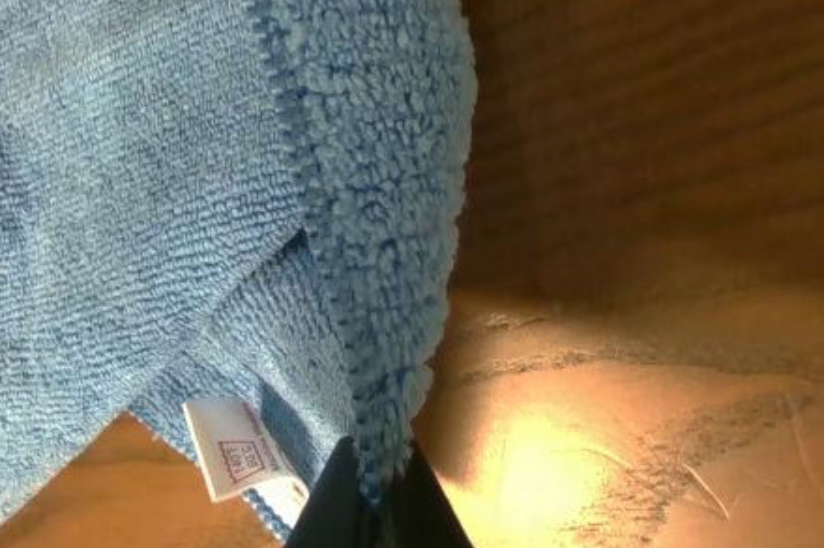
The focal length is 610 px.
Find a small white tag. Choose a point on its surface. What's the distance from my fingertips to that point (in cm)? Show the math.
Where the fingertips would meet: at (364, 480), depth: about 9.5 cm
Small white tag: at (244, 462), depth: about 12.9 cm
Forward = object depth - fingertip depth = 12.9 - 9.5 = 3.4 cm
Right of the fingertips: about -2.6 cm
Down from the fingertips: about 0.9 cm
Total distance = sqrt(forward^2 + right^2 + down^2) = sqrt(3.4^2 + (-2.6)^2 + 0.9^2) = 4.4 cm
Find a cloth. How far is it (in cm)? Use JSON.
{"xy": [122, 118], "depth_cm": 12.7}
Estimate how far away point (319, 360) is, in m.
0.117
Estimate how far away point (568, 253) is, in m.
0.109
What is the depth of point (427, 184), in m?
0.097
